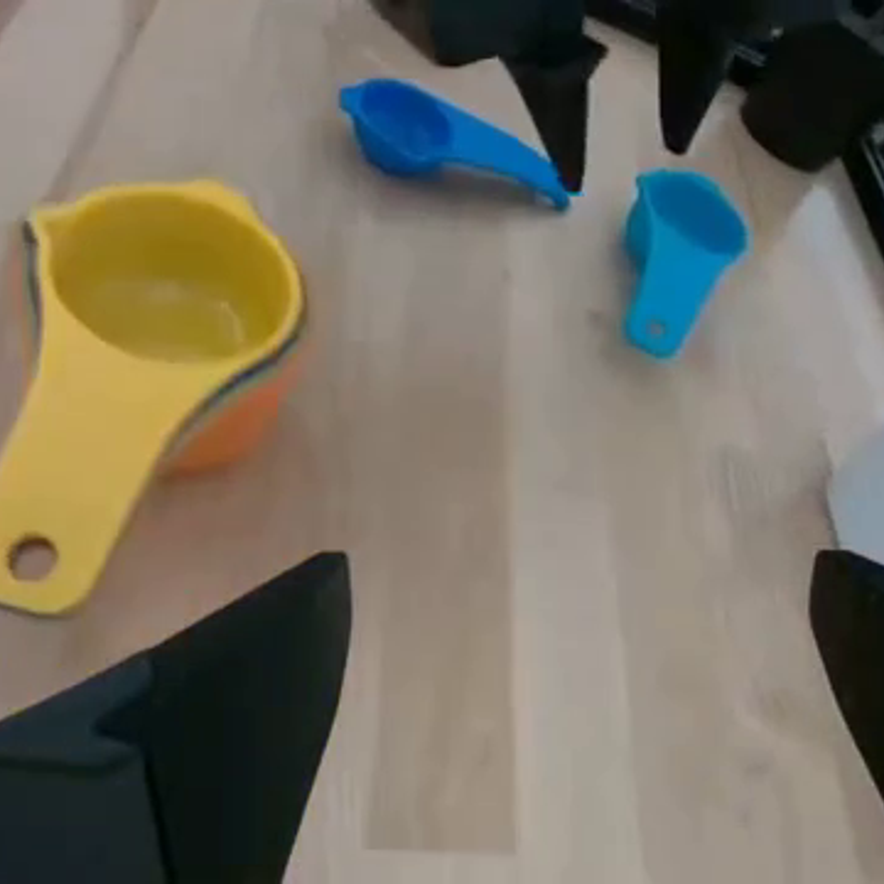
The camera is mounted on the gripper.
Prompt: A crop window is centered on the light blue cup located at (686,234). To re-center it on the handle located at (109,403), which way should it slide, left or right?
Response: left

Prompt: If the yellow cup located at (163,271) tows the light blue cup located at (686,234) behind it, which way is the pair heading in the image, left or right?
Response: left

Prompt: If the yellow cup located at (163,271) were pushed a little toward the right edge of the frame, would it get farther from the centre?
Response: no

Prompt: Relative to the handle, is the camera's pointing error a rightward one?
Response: yes

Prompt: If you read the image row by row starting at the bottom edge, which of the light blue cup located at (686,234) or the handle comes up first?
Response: the handle

